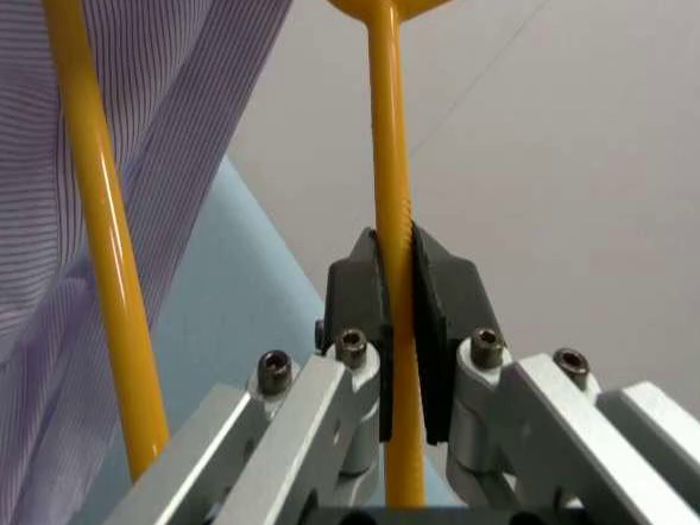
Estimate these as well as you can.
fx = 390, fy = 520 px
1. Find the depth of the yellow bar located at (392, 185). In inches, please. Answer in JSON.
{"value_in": 5.0}
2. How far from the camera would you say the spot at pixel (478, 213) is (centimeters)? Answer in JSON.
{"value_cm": 60.2}
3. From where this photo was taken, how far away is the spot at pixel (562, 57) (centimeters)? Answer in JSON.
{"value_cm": 63.8}
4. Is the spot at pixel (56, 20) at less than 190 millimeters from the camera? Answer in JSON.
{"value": true}
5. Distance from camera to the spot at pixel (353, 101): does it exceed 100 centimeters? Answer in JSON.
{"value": false}
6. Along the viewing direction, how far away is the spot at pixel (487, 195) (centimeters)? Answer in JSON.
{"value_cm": 60.4}
